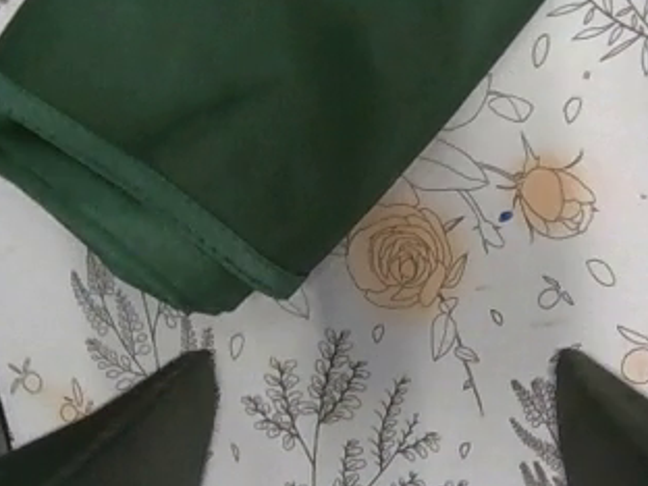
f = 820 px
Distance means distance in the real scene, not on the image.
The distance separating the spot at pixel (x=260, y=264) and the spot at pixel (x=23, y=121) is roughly 6.2 centimetres.
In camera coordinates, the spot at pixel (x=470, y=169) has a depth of 19.4 centimetres.
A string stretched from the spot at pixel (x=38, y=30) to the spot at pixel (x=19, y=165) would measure 3.0 centimetres.
